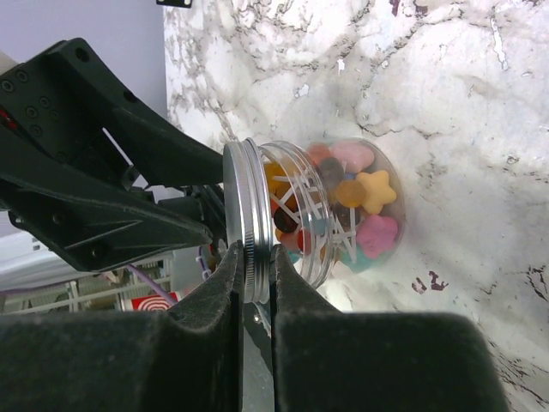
In camera coordinates, the surface at (92, 281) has a depth of two hundred fifty-eight centimetres.
The camera is separated from the surface at (252, 353) by forty-one centimetres.
As the crow flies, the surface at (92, 281) to the surface at (417, 85) is two hundred ninety-one centimetres.
